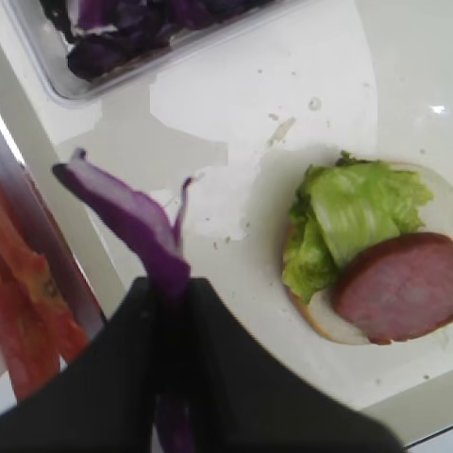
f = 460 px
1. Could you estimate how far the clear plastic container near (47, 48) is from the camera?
19.4 cm or so.
